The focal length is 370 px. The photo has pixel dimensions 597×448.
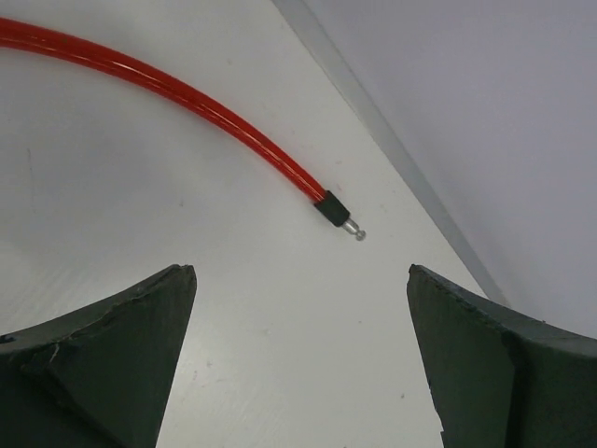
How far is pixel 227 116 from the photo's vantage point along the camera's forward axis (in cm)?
22.6

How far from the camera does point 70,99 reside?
18.7cm

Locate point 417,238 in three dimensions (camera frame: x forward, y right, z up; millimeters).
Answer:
(347, 112, -10)

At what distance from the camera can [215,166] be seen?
0.765ft

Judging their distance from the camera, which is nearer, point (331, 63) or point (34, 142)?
point (34, 142)

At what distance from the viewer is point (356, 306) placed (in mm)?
311

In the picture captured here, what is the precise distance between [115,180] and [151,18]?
0.094 metres

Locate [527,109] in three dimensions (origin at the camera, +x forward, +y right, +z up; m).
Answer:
(0.240, 0.152, 0.078)

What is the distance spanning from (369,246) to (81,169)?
0.718 ft

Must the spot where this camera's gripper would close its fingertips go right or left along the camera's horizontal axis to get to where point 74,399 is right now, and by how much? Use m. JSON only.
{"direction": "left", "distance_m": 0.045}

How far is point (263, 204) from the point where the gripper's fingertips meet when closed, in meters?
0.113

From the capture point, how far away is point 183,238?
0.225 metres

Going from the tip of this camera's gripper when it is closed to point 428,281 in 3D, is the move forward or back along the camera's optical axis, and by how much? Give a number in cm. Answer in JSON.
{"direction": "back", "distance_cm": 2.6}

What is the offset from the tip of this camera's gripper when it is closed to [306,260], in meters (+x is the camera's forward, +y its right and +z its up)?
(0.129, 0.006, -0.007)

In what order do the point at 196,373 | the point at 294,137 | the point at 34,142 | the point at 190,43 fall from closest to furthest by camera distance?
1. the point at 34,142
2. the point at 190,43
3. the point at 196,373
4. the point at 294,137

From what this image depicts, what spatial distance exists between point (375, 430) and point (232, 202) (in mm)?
256

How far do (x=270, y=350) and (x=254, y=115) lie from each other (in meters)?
0.167

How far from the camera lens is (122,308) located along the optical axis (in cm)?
9.5

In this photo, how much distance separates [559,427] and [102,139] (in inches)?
8.59

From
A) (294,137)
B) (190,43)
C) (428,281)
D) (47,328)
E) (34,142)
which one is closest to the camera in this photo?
(47,328)

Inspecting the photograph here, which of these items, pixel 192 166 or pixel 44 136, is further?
pixel 192 166

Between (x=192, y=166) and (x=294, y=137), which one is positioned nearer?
(x=192, y=166)

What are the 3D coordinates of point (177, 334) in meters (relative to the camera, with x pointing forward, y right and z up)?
(0.130, -0.043, -0.038)

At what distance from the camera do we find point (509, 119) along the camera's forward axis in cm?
25.4

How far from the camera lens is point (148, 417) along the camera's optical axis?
0.107 meters

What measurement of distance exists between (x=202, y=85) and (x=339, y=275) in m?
0.173

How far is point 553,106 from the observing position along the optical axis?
0.228 m
